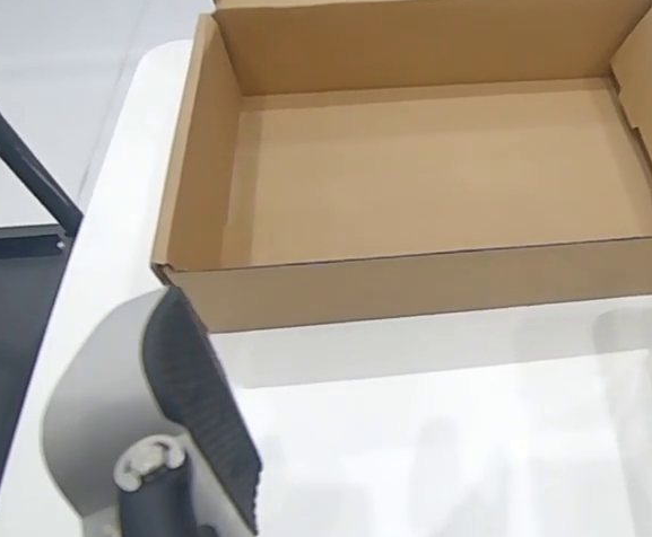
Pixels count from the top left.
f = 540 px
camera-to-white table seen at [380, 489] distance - 26.4 centimetres.
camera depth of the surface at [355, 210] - 35.9 centimetres.
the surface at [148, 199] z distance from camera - 38.8 centimetres.
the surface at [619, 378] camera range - 27.4 centimetres.
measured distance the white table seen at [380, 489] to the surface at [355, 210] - 17.6 centimetres.
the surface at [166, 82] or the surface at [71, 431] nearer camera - The surface at [71, 431].
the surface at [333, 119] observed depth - 40.9 centimetres.
